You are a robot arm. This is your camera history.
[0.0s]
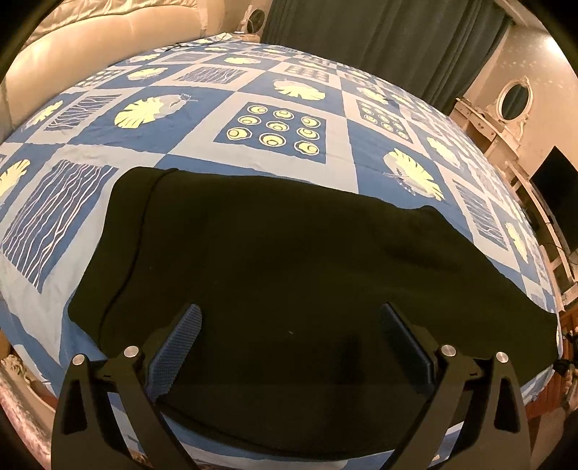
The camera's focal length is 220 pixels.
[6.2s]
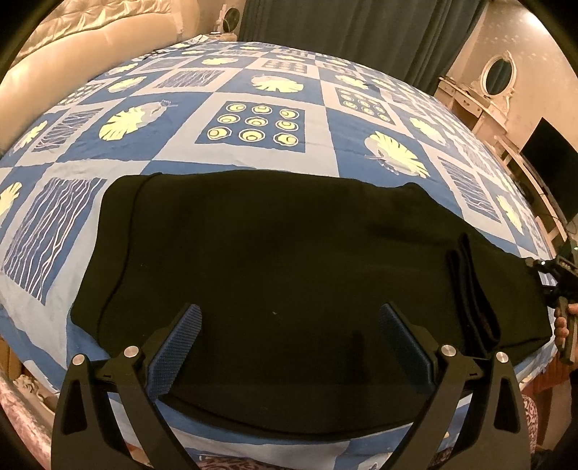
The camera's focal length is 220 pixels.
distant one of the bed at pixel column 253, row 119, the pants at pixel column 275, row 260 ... the bed
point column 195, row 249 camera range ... 140mm
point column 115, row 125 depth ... 257mm
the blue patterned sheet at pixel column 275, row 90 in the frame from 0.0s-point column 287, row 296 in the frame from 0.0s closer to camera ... point column 287, row 296 in the frame from 0.0s
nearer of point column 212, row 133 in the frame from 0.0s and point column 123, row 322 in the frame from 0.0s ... point column 123, row 322 in the frame from 0.0s
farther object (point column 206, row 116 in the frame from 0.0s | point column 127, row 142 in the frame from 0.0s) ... point column 206, row 116 in the frame from 0.0s
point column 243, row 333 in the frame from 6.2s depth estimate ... 119mm
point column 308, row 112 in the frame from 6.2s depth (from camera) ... 355mm
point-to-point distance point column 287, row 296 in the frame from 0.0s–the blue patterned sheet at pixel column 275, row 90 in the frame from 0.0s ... 447mm
